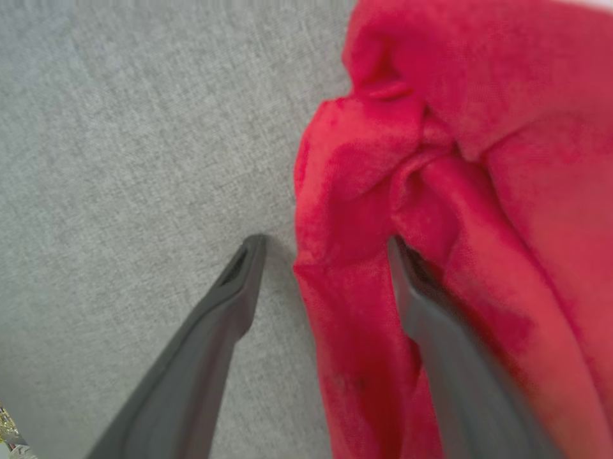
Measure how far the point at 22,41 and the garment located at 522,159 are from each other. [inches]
The point at 22,41 and the garment located at 522,159 are 5.6 inches apart.
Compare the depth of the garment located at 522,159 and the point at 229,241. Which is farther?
In terms of distance to the camera, between the garment located at 522,159 and the point at 229,241 the larger belongs to the point at 229,241.
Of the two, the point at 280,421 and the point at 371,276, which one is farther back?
In this photo, of the point at 280,421 and the point at 371,276, the more distant one is the point at 280,421.
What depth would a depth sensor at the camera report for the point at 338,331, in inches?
The depth at the point at 338,331 is 3.6 inches.
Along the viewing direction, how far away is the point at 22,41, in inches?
The distance from the camera to the point at 22,41 is 3.7 inches.
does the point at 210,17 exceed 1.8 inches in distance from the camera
yes
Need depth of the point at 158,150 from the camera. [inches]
The photo places the point at 158,150 at a depth of 3.8 inches.
